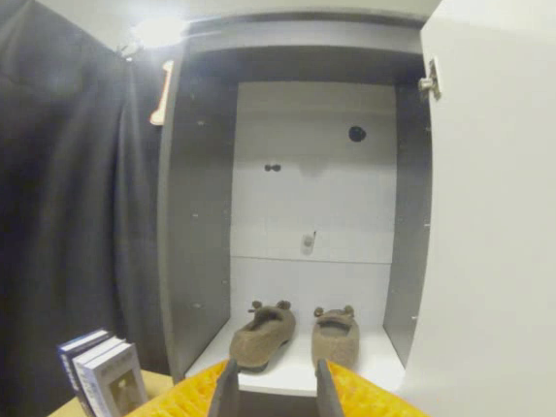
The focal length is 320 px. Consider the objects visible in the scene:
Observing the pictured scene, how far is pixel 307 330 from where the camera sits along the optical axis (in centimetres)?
59.6

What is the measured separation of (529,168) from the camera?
0.181m

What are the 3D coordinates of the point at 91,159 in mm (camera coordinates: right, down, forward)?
(-618, -200, 920)

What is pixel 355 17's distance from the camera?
388 millimetres

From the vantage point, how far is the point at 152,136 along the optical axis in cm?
99.1

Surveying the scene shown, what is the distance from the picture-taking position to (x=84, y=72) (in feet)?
2.808

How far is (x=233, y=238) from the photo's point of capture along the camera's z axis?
0.683 metres

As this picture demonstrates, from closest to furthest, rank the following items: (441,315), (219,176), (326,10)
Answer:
(441,315) < (326,10) < (219,176)

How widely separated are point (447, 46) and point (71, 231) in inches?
41.11

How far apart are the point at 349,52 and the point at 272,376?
584 millimetres

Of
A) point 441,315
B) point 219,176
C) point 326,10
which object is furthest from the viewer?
point 219,176

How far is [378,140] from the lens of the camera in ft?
2.144

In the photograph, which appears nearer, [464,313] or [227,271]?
[464,313]

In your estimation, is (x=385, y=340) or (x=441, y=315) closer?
(x=441, y=315)

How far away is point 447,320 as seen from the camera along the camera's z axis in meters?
0.290

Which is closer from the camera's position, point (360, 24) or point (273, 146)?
point (360, 24)

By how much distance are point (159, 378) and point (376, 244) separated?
0.767 meters

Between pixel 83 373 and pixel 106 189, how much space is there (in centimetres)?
69.5

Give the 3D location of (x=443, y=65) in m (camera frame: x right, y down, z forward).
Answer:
(0.203, -0.213, 0.323)

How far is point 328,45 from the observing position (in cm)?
41.3

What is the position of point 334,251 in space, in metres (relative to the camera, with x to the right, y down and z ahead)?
(0.118, 0.103, 0.653)

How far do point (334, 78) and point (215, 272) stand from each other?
1.705ft

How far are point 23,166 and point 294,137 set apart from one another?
755 millimetres
